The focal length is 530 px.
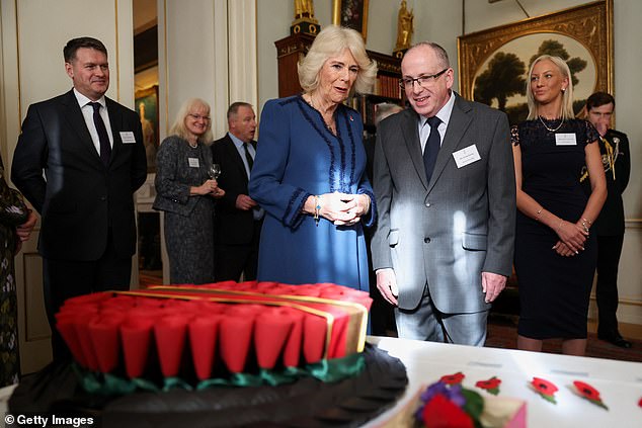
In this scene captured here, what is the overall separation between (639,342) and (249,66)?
4.04m

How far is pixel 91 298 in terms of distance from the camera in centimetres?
96

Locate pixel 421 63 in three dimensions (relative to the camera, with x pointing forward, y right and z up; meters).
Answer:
(1.85, 0.35, 0.52)

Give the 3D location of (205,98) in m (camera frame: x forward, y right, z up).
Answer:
(4.91, -1.07, 1.07)

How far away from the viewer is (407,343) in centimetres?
120

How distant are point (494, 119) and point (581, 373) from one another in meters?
1.10

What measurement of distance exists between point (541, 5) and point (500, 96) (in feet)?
3.29

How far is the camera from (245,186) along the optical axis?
383 cm

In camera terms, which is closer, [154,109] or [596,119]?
[596,119]

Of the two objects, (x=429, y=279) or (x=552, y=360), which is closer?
(x=552, y=360)

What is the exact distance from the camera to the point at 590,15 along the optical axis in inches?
205

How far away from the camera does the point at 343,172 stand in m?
1.96

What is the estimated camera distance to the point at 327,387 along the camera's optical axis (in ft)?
2.54

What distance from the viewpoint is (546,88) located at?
255cm

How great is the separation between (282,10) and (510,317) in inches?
146

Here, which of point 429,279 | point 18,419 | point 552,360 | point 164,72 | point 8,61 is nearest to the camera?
point 18,419

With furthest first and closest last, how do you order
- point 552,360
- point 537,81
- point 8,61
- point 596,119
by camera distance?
1. point 596,119
2. point 8,61
3. point 537,81
4. point 552,360

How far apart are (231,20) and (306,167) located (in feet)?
10.8

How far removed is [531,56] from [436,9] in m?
1.38

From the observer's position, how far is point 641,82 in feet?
16.1

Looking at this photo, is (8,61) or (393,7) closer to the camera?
(8,61)

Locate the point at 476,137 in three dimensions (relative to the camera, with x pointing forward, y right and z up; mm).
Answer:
(1870, 547, 271)

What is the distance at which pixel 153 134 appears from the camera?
30.4 feet
